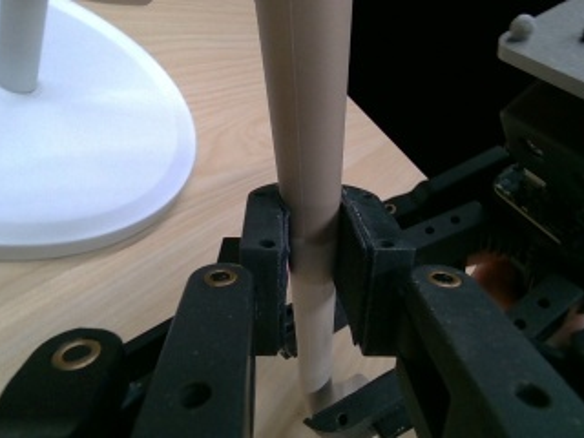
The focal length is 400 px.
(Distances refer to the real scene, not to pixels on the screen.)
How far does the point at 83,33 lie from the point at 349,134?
0.892 feet

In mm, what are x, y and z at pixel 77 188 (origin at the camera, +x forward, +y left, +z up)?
(195, 107, 15)

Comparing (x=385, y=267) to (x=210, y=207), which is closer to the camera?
(x=385, y=267)

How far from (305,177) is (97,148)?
17.1 centimetres

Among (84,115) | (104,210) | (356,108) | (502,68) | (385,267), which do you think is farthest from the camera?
(502,68)

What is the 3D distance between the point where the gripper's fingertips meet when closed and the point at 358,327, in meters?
0.033

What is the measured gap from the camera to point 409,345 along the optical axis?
0.078m

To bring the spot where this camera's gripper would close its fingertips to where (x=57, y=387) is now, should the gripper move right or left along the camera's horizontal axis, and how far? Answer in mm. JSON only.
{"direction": "left", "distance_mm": 38}

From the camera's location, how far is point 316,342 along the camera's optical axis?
0.406ft

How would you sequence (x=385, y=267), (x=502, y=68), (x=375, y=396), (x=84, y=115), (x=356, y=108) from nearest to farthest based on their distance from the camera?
(x=385, y=267) < (x=375, y=396) < (x=84, y=115) < (x=356, y=108) < (x=502, y=68)

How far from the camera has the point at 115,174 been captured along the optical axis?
21.3 cm

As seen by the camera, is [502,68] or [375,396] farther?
[502,68]

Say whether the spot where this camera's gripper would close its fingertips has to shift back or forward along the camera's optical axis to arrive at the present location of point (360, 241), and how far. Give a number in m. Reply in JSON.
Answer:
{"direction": "back", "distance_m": 0.030}

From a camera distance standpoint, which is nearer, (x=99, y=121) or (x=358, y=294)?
(x=358, y=294)

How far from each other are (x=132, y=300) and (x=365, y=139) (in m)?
0.337

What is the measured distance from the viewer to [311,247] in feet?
0.340

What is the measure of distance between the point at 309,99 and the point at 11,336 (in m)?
0.153

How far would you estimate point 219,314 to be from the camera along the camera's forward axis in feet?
0.211

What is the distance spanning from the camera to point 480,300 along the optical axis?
0.069m

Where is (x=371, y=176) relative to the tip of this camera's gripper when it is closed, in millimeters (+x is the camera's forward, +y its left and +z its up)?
(294, -74, 51)

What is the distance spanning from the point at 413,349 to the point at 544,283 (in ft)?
0.263

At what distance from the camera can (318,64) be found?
71 millimetres

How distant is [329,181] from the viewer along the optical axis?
91 mm

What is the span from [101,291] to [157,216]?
5.3 cm

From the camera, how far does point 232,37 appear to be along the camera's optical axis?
41.5 centimetres

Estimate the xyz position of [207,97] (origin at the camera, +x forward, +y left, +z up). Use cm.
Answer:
(32.2, 6.9, 9.9)

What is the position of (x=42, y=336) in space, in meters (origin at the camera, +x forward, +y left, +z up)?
(0.158, 0.101, -0.048)
